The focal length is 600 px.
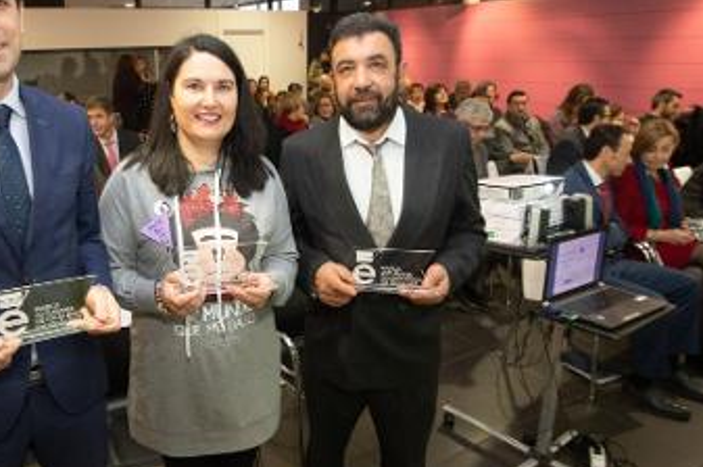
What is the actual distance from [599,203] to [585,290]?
0.78 m

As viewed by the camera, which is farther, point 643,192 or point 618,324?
point 643,192

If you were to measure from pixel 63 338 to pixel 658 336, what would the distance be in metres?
3.23

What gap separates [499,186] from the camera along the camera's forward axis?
10.1ft

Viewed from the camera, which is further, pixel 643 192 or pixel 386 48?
pixel 643 192

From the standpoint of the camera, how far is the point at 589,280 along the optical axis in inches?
110

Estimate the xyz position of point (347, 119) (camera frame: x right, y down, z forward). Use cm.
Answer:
(-2, -34, 185)

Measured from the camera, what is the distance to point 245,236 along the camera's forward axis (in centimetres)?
159

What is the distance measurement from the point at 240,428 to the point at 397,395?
0.55m

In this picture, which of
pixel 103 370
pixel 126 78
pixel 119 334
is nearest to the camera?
pixel 103 370

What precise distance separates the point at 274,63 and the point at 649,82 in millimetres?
6810

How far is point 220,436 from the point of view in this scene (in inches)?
64.5

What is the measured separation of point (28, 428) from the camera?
4.54 ft

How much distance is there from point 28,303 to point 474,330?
12.2 ft

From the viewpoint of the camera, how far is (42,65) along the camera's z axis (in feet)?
31.6

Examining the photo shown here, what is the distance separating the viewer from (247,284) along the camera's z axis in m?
1.55

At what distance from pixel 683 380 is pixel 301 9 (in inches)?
463

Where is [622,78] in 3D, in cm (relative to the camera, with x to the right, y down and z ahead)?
(366, -212, 895)

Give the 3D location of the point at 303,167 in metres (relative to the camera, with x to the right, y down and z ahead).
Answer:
(-0.16, -0.20, 1.88)

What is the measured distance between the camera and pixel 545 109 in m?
10.1

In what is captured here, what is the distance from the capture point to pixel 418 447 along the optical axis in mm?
2044

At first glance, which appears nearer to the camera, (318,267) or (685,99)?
(318,267)

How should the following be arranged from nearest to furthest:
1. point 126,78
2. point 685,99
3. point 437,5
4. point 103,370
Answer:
point 103,370, point 126,78, point 685,99, point 437,5
